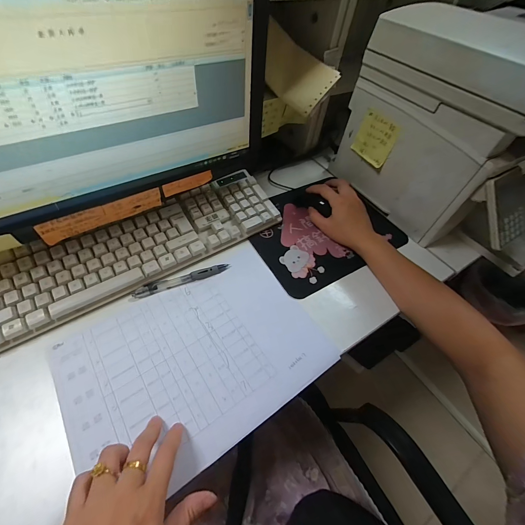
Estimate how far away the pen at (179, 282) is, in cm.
40.2
